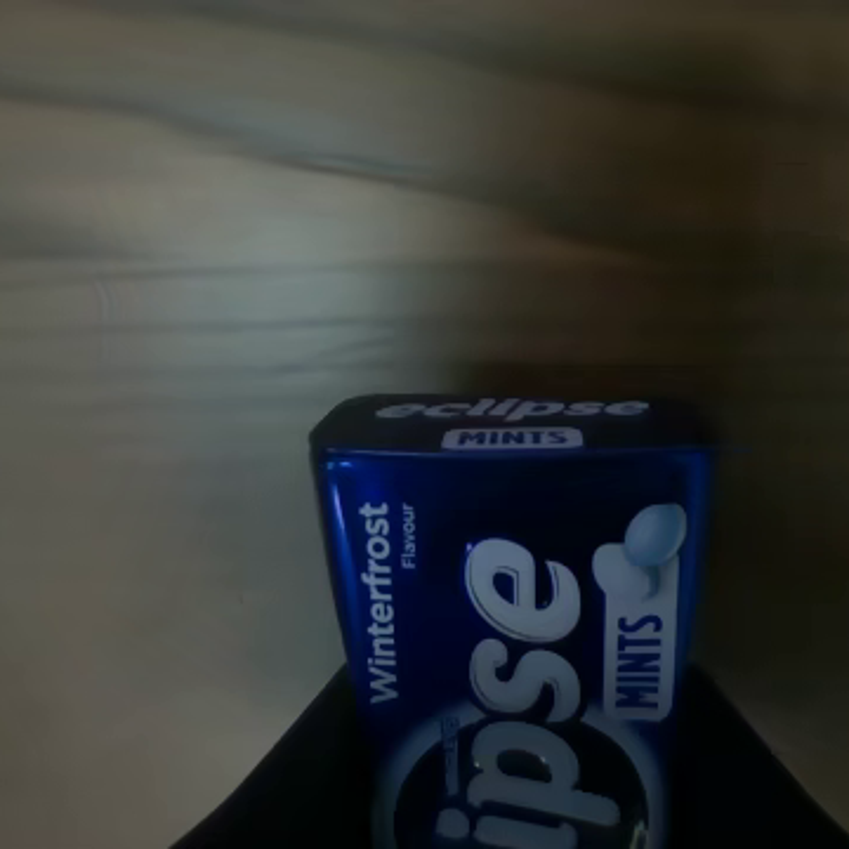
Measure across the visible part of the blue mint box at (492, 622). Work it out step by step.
True span ≈ 2.9 cm
Edge pixels: (340, 622), (689, 622)
Apparent span = 689 − 340 = 349 px
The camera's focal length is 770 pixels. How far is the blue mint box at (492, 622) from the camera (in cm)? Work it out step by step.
Distance from the camera = focal length × true span / apparent span = 770 × 2.9 / 349 = 6.4 cm
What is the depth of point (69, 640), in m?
0.094
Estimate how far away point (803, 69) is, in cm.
7.7
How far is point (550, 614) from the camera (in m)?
0.064
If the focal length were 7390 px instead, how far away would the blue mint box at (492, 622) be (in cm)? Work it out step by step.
Distance from the camera = focal length × true span / apparent span = 7390 × 2.9 / 349 = 61.4 cm
